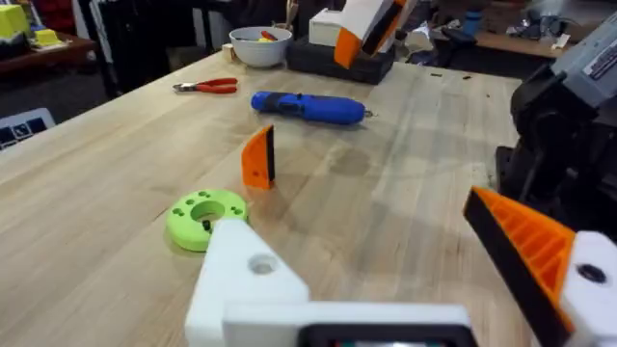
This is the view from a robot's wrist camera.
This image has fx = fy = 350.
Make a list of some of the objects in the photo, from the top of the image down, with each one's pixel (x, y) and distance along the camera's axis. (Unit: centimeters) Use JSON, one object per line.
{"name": "blue bottle", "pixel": [472, 18], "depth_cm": 170.7}
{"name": "white box", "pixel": [325, 26], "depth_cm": 80.3}
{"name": "yellow plastic block", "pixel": [45, 37], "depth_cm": 135.6}
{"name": "white bowl", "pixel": [246, 47], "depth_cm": 81.4}
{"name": "black box", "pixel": [302, 56], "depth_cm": 82.3}
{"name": "red handled pliers", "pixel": [221, 85], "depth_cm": 75.8}
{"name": "blue electric screwdriver", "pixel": [335, 110], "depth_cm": 59.8}
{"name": "green plastic ring", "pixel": [190, 222], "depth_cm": 38.2}

